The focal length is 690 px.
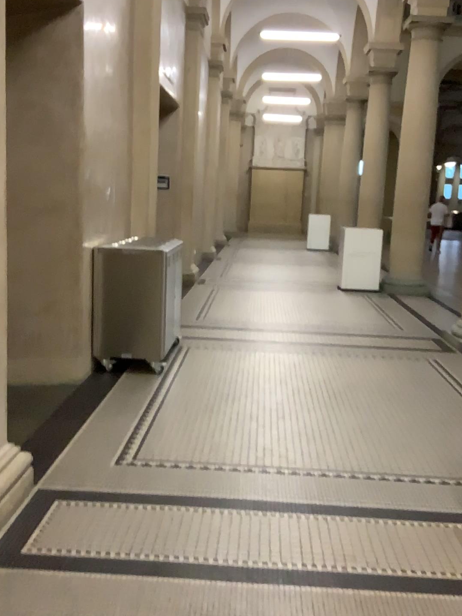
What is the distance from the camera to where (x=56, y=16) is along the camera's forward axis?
4.75 meters

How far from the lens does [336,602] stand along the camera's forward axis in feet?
8.32

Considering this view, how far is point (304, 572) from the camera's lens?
8.95 ft

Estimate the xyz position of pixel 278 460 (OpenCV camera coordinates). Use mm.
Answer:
(266, 852, 3857)

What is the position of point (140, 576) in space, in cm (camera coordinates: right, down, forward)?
(-35, 103, 266)

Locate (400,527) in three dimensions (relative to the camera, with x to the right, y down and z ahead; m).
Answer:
(0.77, 0.99, 3.12)

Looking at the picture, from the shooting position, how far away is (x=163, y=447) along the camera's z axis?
4001mm

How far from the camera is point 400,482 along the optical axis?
3.61m

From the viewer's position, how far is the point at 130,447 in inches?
157

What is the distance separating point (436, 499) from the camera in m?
3.43

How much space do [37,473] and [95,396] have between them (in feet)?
4.50

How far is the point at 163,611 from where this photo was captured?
8.01 feet

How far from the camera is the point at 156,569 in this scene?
8.90ft
